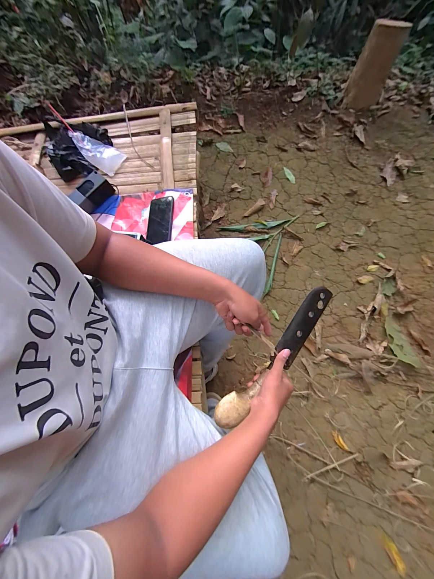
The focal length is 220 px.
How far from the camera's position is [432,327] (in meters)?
0.982

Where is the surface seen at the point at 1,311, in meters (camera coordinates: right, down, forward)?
(-0.195, 0.020, 0.202)

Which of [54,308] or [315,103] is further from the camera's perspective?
[315,103]

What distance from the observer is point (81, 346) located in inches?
11.85

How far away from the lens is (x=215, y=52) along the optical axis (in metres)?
1.610

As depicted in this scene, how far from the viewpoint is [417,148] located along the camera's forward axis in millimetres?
1243

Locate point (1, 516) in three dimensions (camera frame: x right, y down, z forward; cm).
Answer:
(-16.3, 17.2, 16.9)

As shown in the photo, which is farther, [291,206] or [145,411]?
[291,206]

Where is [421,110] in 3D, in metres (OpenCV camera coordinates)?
(1.211, -1.064, 1.325)

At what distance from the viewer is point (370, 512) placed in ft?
2.560

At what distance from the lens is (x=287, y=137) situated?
4.401ft

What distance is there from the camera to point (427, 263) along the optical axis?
1.069m

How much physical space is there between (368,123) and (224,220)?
103.2cm

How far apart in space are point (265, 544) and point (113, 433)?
0.300 meters

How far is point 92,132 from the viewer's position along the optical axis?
74.0cm

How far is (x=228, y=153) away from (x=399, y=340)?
129.9 cm

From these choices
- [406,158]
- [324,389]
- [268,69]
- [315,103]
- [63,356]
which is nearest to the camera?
[63,356]

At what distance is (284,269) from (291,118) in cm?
100.4

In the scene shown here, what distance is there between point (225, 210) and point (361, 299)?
0.806 m

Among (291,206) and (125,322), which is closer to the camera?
(125,322)

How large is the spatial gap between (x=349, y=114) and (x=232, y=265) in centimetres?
146.9

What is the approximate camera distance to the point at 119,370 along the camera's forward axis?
0.371 meters

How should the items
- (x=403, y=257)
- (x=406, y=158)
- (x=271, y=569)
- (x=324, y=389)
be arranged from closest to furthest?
(x=271, y=569)
(x=324, y=389)
(x=403, y=257)
(x=406, y=158)
